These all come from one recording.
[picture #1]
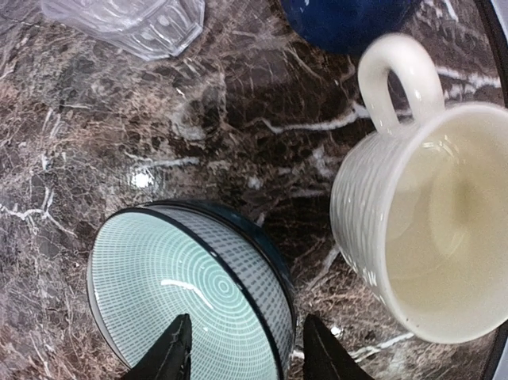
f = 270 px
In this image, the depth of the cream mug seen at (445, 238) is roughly 14.1 cm.
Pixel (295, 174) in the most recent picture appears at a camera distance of 16.4 cm.
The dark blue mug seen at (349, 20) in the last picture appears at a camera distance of 10.6 cm.
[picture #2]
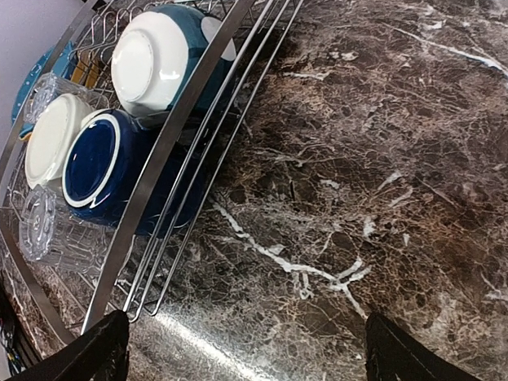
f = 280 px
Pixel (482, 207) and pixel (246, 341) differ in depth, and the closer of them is pixel (482, 207).
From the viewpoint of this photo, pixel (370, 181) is 20.8 cm away.
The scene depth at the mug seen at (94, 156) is 17.2 cm.
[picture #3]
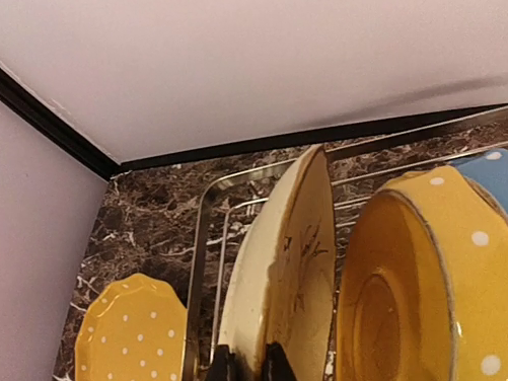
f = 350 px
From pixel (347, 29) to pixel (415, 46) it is 6.9 cm.
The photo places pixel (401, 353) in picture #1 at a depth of 15.5 cm.
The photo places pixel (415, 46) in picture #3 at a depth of 28.8 cm.
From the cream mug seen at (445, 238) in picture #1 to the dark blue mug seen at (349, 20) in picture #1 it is 14.1 cm.
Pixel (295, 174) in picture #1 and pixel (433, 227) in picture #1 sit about 9.7 cm from each other.
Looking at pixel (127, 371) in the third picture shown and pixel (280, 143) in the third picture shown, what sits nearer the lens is pixel (127, 371) in the third picture shown.
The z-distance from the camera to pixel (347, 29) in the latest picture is 29.0 cm.
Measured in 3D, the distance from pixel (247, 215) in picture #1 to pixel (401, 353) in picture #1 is 15.7 cm.
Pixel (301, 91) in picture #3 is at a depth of 37.4 cm.
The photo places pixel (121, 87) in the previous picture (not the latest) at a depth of 19.3 cm.
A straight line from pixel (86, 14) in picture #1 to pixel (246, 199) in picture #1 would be 22.6 cm long.
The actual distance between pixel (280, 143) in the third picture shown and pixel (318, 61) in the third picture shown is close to 12.8 cm.
